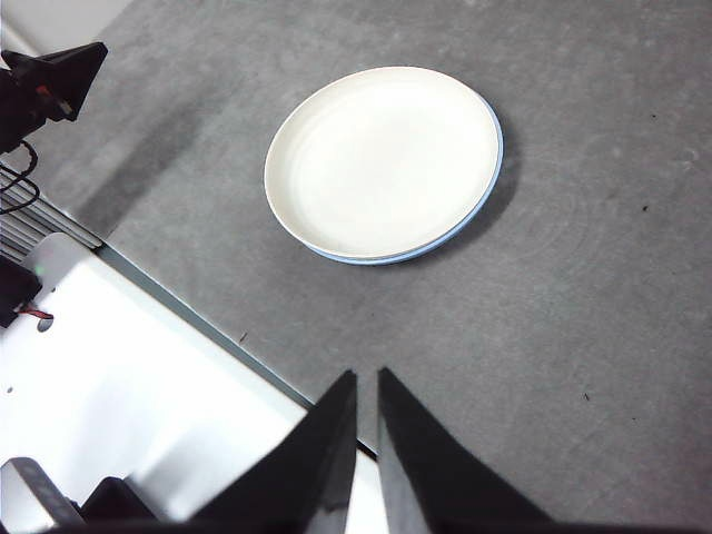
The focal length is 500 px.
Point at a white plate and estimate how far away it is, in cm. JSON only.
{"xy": [384, 161], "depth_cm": 45.3}
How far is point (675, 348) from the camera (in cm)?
32.1
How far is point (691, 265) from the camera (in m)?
0.341
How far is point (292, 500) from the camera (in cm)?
7.1
